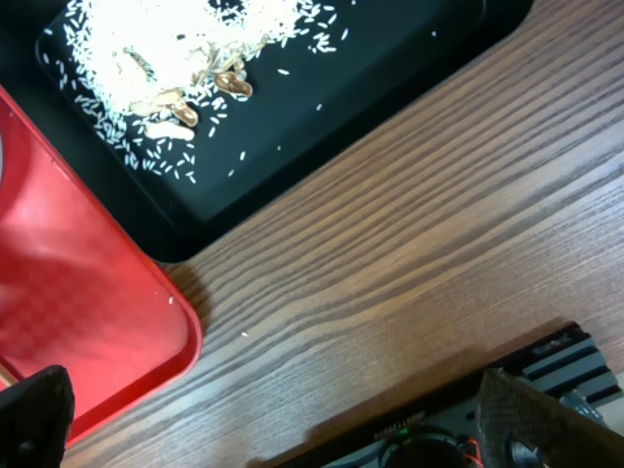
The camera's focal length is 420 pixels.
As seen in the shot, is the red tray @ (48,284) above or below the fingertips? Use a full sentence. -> In the shot, the red tray @ (48,284) is above the fingertips.
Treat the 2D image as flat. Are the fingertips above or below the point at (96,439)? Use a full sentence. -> The fingertips appear above the point at (96,439) in the 2D image.
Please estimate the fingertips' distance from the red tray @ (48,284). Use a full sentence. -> The gap between the jaw tips and the red tray is about 30.5 cm.
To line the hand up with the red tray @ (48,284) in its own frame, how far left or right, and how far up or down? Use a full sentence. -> The sideways and vertical offset from the gripper's axis to the red tray @ (48,284) is 18.4 cm left and 10.7 cm down.
